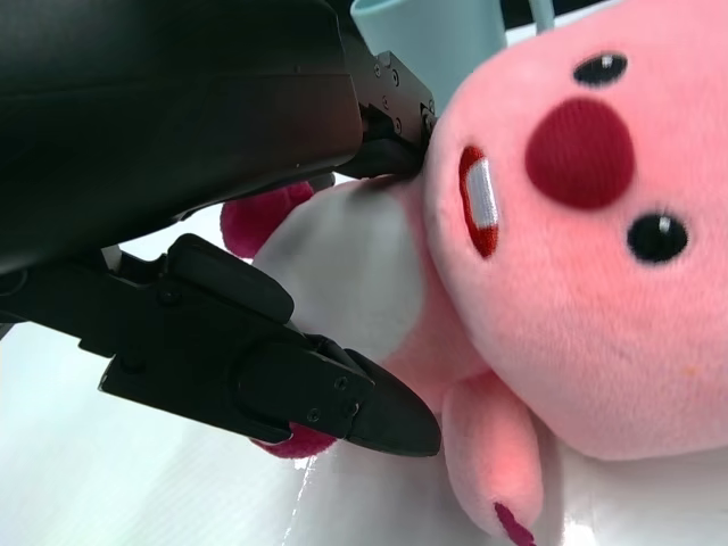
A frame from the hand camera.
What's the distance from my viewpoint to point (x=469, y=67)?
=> The camera is separated from point (x=469, y=67) by 10 inches.
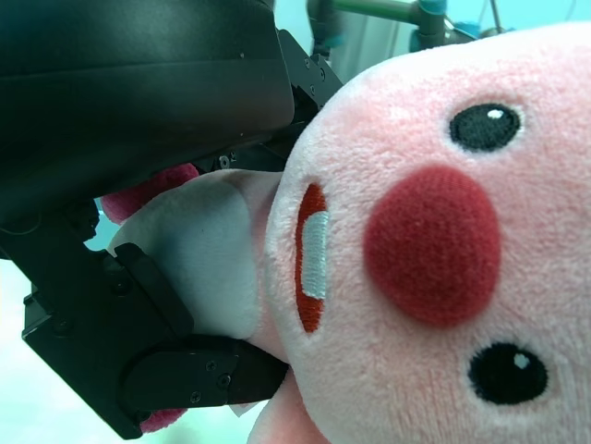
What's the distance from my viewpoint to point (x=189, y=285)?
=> The camera is separated from point (x=189, y=285) by 4 inches.
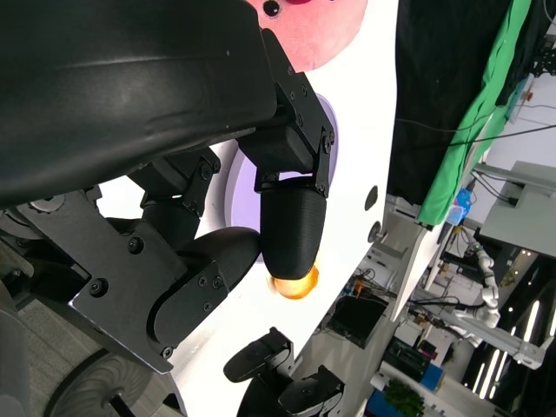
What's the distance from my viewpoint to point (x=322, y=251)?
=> The camera is separated from point (x=322, y=251) by 25 inches.
